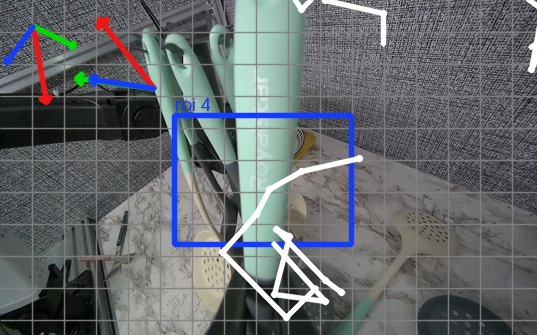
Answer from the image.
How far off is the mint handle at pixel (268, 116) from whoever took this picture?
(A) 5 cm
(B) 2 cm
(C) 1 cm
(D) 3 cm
A
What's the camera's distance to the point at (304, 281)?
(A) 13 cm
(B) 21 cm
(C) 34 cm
C
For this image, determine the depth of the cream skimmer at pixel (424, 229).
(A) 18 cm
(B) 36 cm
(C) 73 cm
B
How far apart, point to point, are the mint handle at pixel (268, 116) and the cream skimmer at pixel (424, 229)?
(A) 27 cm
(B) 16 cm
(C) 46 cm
C
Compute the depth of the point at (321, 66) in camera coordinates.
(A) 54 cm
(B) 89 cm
A
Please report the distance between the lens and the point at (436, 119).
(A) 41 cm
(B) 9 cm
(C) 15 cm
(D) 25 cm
A
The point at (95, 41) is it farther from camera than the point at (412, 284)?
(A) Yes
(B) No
A
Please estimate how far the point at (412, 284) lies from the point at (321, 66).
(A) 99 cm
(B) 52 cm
B
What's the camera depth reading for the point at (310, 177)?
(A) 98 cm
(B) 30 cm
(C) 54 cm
C
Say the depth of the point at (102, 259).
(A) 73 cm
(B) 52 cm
B
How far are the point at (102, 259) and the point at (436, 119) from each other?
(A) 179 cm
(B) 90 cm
B
